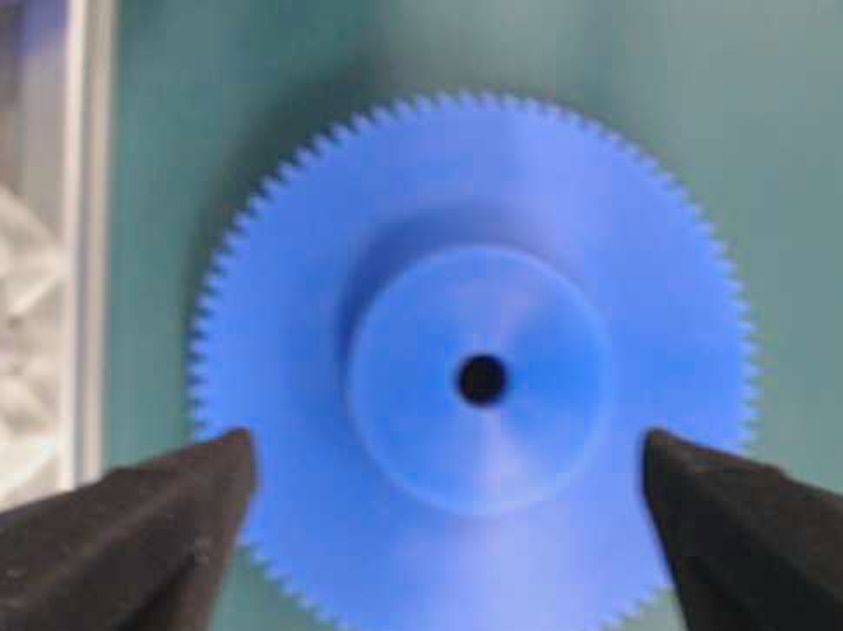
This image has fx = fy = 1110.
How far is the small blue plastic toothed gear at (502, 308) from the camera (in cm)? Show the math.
True size ~ 11.7 cm
Edge pixels: (330, 620), (602, 129)
Size in pixels = sqrt((602 - 330)**2 + (620 - 129)**2) = 561 px
Distance from the camera = focal length * true size / size in pixels = 1110 * 11.7 / 561 = 23.1 cm
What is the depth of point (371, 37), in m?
0.256
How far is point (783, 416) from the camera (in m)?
0.261
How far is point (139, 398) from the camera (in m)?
0.242
